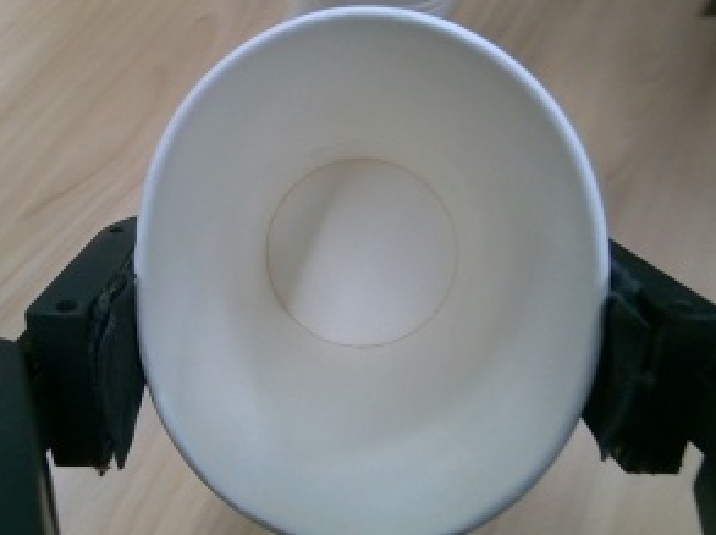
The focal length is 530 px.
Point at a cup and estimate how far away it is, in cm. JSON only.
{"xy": [370, 279], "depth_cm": 13.0}
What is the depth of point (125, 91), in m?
0.259
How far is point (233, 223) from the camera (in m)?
0.110
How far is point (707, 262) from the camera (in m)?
0.259
